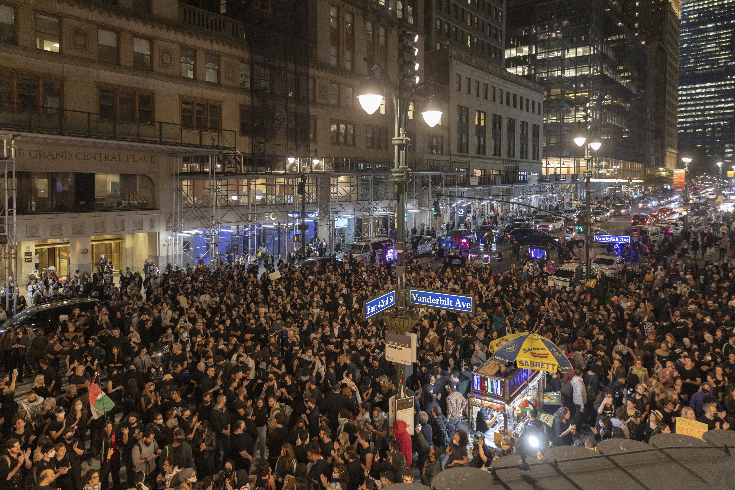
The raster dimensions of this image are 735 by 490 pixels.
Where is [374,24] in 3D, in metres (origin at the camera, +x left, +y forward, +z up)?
(-0.63, 46.09, 19.22)

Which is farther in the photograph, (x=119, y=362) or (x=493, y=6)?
(x=493, y=6)

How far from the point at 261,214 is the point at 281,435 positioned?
2807 cm

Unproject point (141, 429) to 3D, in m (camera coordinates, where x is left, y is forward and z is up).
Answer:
(3.76, 8.80, -3.08)

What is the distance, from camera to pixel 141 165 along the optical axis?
29.7m

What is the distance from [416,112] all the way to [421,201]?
28.3 feet

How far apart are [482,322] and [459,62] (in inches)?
1916

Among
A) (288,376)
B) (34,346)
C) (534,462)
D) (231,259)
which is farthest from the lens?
(231,259)

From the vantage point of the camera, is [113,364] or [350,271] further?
[350,271]

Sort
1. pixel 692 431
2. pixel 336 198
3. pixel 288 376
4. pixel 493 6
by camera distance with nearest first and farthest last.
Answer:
pixel 692 431
pixel 288 376
pixel 336 198
pixel 493 6

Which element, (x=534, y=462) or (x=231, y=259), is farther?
(x=231, y=259)

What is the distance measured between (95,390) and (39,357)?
5.45m

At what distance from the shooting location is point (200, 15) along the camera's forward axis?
33094 millimetres

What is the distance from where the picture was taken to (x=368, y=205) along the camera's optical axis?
44.4 metres

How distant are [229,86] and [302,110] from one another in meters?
6.09

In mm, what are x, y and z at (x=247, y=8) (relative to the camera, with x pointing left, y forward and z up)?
(8250, 36250, 16256)

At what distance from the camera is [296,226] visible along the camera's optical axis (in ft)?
122

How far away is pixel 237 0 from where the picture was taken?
3681 centimetres

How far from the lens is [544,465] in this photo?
3.88m

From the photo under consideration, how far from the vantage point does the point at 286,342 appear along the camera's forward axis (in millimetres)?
14703

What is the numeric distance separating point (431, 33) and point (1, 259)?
1941 inches

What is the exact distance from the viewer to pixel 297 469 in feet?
25.7

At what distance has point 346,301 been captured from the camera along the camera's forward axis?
1988 centimetres
